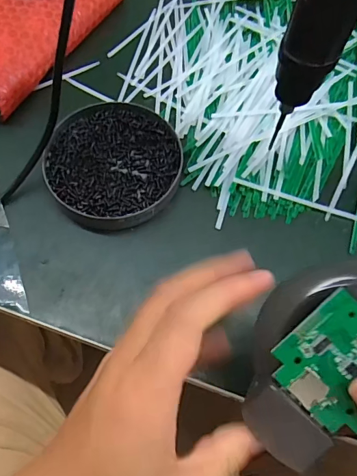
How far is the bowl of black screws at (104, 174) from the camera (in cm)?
34.2
